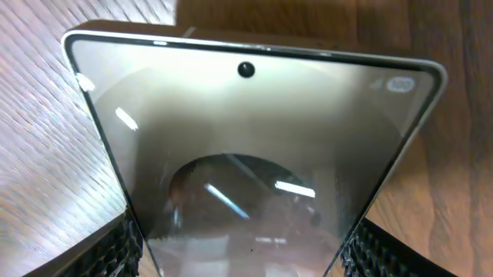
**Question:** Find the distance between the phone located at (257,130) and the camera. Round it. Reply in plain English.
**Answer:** 7 cm, roughly.

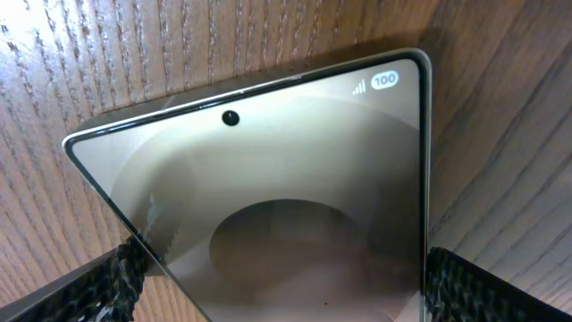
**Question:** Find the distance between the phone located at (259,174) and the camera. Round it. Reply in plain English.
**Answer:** 7 cm, roughly.

